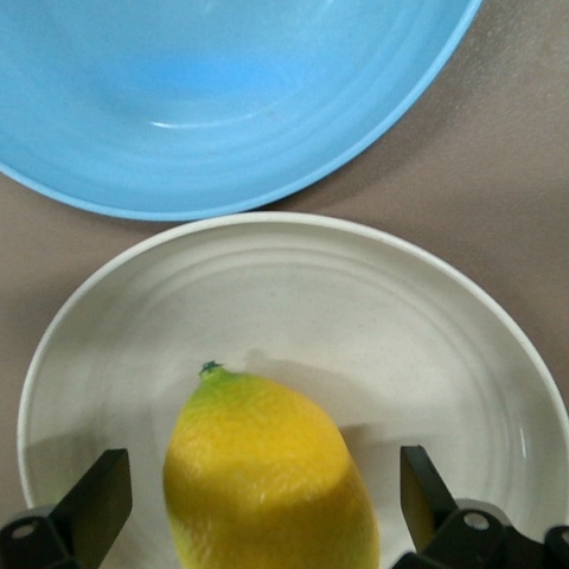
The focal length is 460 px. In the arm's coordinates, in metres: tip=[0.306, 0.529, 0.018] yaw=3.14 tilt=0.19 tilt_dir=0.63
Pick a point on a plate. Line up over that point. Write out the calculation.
Plate: pixel (330, 307)
Where the gripper would land: (266, 453)
Offset right in the image: about 0.022 m
Offset up in the image: about 0.053 m
Image right, in the arm's axes = (cos(yaw), sin(yaw)) = (cos(3.14), sin(3.14)) = (-1.000, 0.002)
Image up, in the arm's axes = (-sin(yaw), cos(yaw)) = (-0.002, -1.000)
Move = offset right * image right + offset up * image up = 0.022 * (-1.000, 0.002) + 0.053 * (-0.002, -1.000) = (-0.022, -0.053) m
Target = tip + move = (0.306, 0.529) + (-0.022, -0.053) = (0.284, 0.476) m
Length of the move = sqrt((-0.022)^2 + (-0.053)^2) = 0.057 m
Already lined up (within 0.02 m)? 0.057 >= 0.02, so no
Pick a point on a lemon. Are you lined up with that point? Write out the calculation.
Lemon: pixel (266, 491)
Where the gripper would land: (266, 453)
Offset right in the image: about 0.007 m
Offset up in the image: about 0.011 m (as if seen from straight overhead; perspective puts the point's pixel below the landing spot)
Image right, in the arm's axes = (cos(yaw), sin(yaw)) = (cos(3.14), sin(3.14)) = (-1.000, 0.002)
Image up, in the arm's axes = (-sin(yaw), cos(yaw)) = (-0.002, -1.000)
Move = offset right * image right + offset up * image up = 0.007 * (-1.000, 0.002) + 0.011 * (-0.002, -1.000) = (-0.007, -0.011) m
Target = tip + move = (0.306, 0.529) + (-0.007, -0.011) = (0.299, 0.518) m
Length of the move = sqrt((-0.007)^2 + (-0.011)^2) = 0.013 m
Lined up (within 0.02 m)? 0.013 < 0.02, so yes
